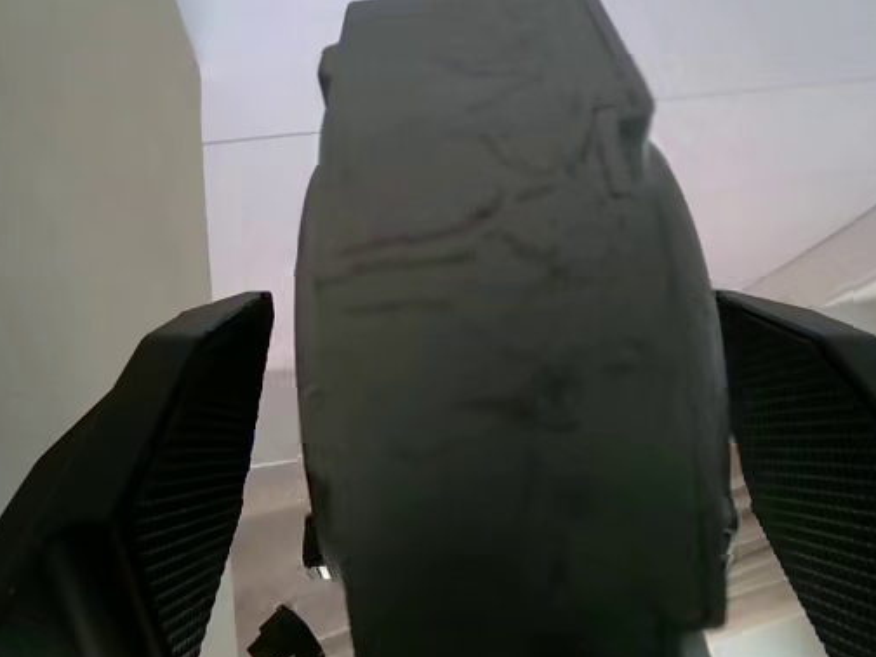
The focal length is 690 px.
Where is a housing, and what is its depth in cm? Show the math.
Pixel: (503, 351)
Endpoints: (297, 342), (716, 312)
Apparent size = sqrt((716 - 297)^2 + (342 - 312)^2) = 420 px
Real size ≈ 4.4 cm
Distance = focal length * real size / apparent size = 690 * 4.4 / 420 = 7.2 cm
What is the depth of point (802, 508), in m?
0.077
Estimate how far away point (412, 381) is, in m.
0.068
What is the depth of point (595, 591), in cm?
6.1
